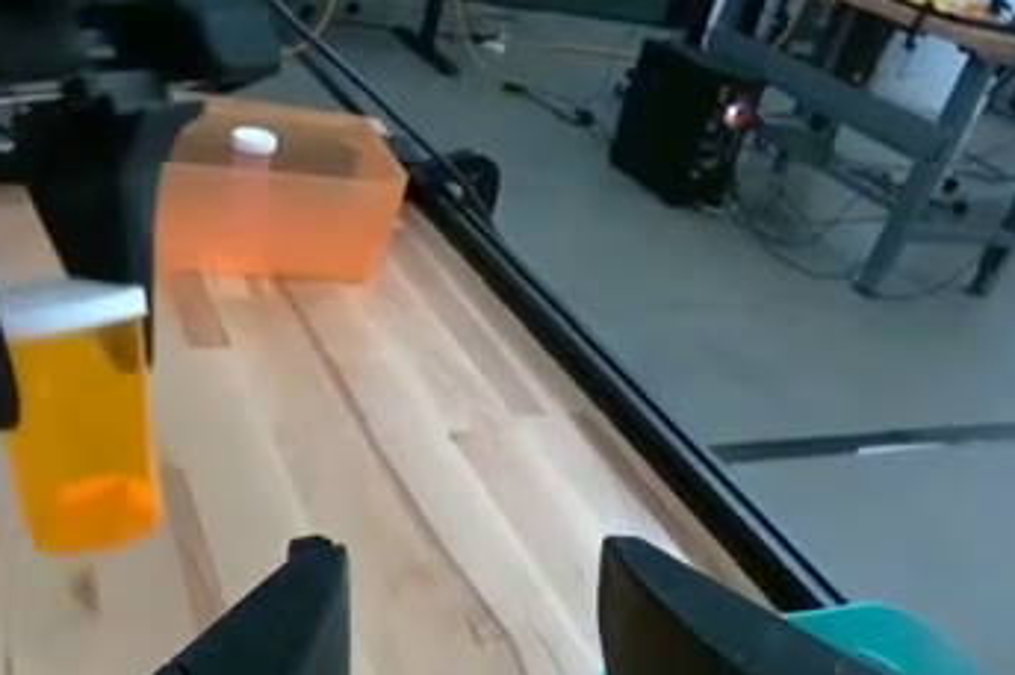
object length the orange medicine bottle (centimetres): 7.5
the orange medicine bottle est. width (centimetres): 3.4
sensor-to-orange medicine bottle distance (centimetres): 25.6
